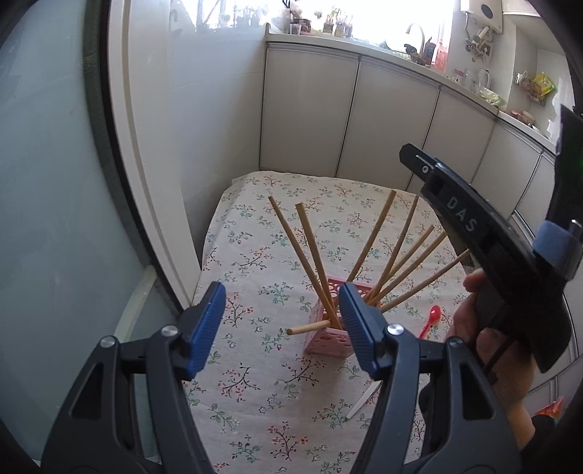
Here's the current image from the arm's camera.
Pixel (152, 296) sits 21.8 centimeters from the camera.
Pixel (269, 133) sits 99.9 centimeters from the camera.
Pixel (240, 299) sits 33.7 centimeters from the camera.
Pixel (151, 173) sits 17.8 centimeters from the camera.
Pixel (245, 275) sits 37.6 centimeters from the camera.
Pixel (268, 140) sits 102.5 centimeters from the camera.
